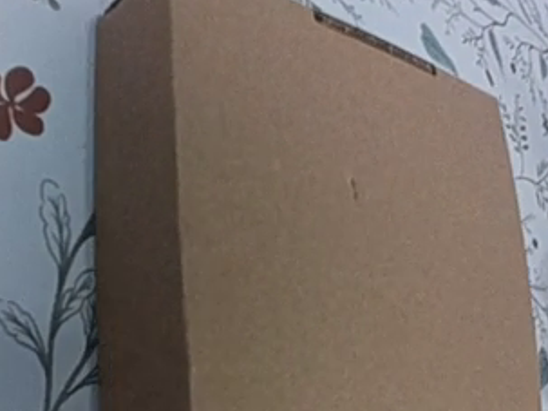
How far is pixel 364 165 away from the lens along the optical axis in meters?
0.138

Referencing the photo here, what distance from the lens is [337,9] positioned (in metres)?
0.218

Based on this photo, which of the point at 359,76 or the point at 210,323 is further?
the point at 359,76

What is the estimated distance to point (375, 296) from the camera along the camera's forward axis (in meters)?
0.129

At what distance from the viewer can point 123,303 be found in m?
0.112

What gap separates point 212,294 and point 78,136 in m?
0.050

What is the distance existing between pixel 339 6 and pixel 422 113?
78 mm

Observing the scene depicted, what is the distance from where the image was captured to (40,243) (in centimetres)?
11.5

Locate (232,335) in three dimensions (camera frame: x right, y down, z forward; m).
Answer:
(-0.007, 0.022, 0.103)

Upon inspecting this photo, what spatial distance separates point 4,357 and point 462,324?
0.106m

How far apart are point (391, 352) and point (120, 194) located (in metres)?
0.065

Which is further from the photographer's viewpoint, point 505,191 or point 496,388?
point 505,191

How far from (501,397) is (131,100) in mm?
121

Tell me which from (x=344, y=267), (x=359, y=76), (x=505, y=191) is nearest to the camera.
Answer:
(x=344, y=267)

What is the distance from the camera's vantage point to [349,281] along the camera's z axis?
12.5 cm

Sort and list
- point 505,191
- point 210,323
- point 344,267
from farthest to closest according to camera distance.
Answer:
point 505,191, point 344,267, point 210,323

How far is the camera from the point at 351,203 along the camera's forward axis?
5.18 inches

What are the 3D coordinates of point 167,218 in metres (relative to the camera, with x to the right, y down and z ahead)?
(-0.018, 0.002, 0.106)

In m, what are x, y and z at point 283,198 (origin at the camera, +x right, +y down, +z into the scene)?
(0.002, -0.001, 0.119)

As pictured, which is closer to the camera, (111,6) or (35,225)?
(35,225)

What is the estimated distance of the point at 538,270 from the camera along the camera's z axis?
0.299 meters

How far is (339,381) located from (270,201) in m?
0.037

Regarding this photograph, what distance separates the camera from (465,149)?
17.1 centimetres
